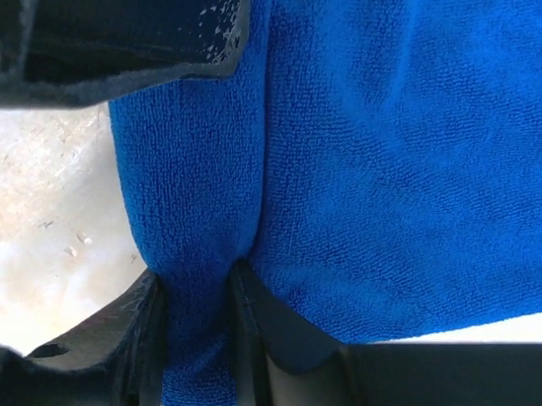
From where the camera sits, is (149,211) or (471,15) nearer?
(149,211)

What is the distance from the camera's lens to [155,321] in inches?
4.04

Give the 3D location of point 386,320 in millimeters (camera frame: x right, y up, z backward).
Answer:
(39, -41, -153)

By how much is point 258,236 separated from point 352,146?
1.59 inches

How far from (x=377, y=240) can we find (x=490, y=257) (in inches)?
1.79

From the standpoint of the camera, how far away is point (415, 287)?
0.154 m

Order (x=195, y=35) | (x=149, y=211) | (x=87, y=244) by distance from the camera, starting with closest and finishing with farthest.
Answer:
(x=195, y=35)
(x=149, y=211)
(x=87, y=244)

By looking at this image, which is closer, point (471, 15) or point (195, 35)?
point (195, 35)

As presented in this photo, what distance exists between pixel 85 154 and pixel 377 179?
0.094 m

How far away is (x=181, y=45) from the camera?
3.03 inches

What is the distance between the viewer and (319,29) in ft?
0.413

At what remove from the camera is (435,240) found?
6.09 inches

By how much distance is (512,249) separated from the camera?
0.539 ft

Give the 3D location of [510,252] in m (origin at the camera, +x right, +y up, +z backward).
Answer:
(0.085, -0.018, -0.164)

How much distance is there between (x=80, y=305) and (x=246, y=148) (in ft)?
0.267

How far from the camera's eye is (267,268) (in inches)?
5.44

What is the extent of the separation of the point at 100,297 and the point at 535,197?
0.157 meters

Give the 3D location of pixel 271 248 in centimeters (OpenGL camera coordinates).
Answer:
(0.0, -1.5, -13.7)

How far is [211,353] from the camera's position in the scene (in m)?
0.130

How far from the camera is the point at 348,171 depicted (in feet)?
0.455

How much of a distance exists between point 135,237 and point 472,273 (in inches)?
4.65

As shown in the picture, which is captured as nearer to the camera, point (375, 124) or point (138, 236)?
point (138, 236)

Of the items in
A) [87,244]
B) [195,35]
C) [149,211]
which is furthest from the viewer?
[87,244]
